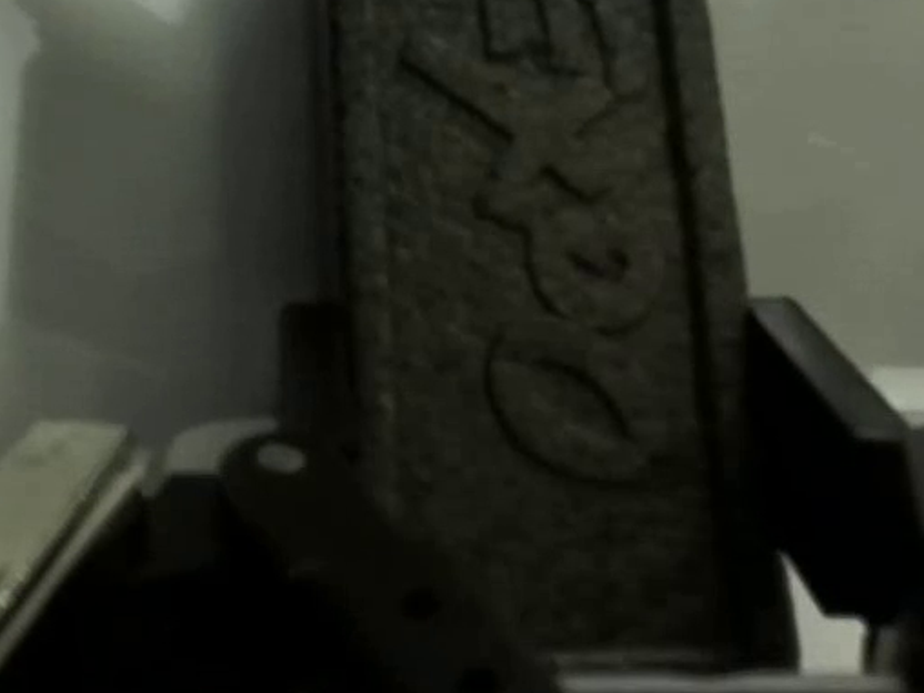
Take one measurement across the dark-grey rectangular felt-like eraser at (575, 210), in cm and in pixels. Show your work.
Physical size ≈ 4.8 cm
Edges: (334, 243), (731, 190)
Size in pixels = √((731 − 334)² + (243 − 190)²) = 401 px
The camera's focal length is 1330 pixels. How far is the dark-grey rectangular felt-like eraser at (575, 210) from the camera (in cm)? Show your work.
Depth = focal length × physical size ÷ size in pixels = 1330 × 4.8 ÷ 401 = 15.9 cm
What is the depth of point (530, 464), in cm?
14.9
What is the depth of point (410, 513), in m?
0.15
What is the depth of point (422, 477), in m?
0.15
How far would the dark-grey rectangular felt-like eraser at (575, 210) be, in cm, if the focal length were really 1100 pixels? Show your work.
Depth = focal length × physical size ÷ size in pixels = 1100 × 4.8 ÷ 401 = 13.2 cm
